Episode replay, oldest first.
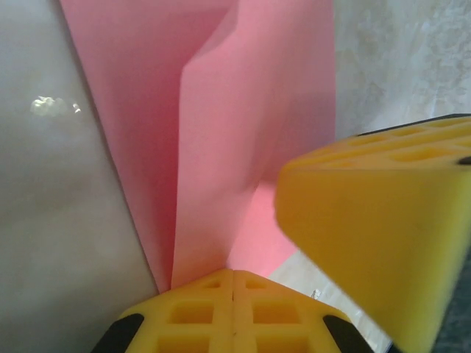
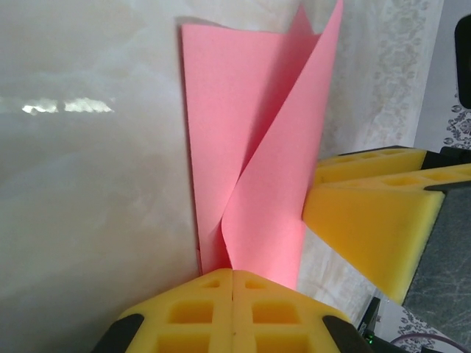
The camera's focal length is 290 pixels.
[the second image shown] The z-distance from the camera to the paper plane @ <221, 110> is 3.1 inches.
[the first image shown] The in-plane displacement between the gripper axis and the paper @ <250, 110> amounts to 0.2 inches right and 2.1 inches up.
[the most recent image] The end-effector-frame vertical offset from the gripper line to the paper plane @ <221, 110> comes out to 2.1 inches up.
